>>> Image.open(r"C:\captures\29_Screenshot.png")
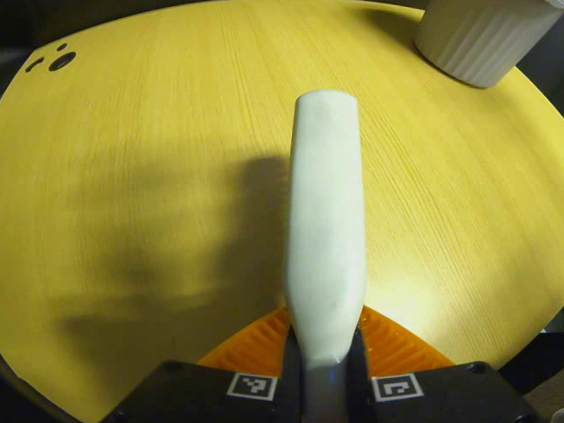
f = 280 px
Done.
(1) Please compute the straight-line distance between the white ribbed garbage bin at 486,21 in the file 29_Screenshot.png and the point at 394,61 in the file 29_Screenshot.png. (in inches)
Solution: Approx. 4.8 inches
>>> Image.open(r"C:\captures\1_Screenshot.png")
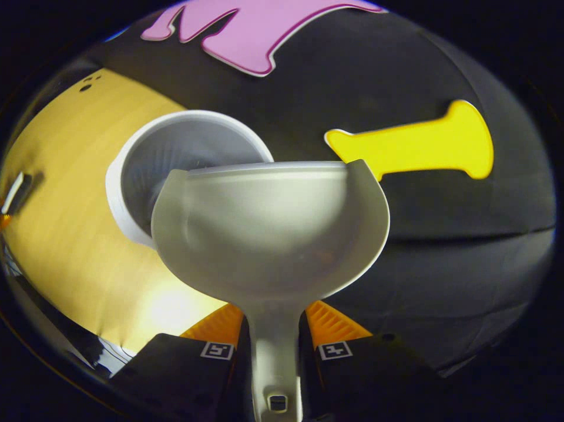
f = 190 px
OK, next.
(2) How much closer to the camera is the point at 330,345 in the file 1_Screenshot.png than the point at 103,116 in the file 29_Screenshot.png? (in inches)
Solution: 4.6 inches
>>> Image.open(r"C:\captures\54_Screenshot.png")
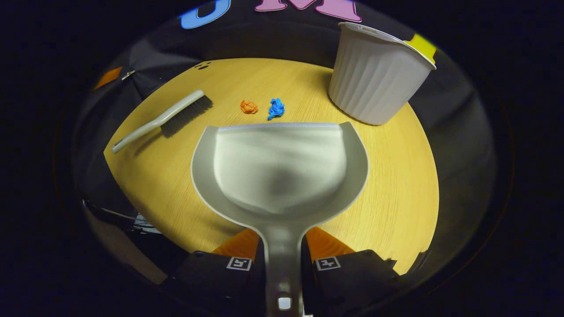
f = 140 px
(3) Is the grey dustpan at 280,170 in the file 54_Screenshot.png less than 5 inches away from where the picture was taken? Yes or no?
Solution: No
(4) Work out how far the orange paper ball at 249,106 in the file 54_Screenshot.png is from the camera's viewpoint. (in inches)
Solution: Approx. 10.7 inches
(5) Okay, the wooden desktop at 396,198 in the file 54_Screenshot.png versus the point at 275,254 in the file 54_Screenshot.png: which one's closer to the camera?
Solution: The point at 275,254 in the file 54_Screenshot.png
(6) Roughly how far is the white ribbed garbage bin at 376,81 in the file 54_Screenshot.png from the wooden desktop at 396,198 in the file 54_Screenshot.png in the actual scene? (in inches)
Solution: Approx. 10.0 inches
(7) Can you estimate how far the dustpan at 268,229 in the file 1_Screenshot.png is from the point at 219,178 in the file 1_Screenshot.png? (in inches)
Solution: Approx. 3.1 inches
